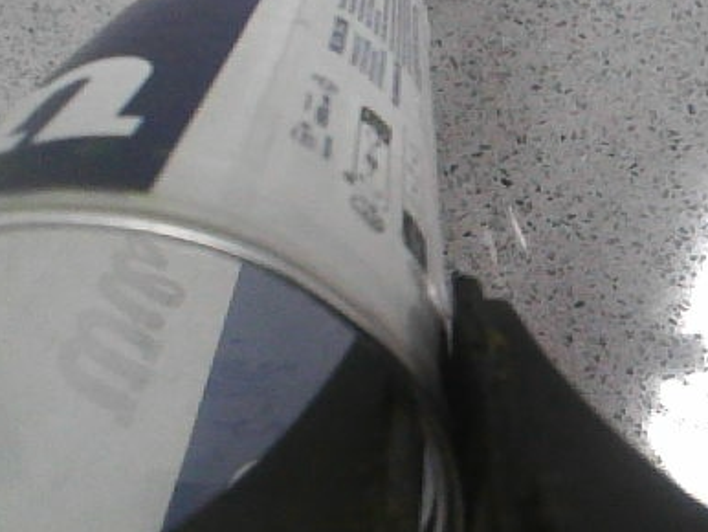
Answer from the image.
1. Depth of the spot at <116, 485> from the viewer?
14.2cm
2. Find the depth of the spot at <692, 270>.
26.7cm
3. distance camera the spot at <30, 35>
32.5cm
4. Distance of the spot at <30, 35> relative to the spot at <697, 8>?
22.9cm
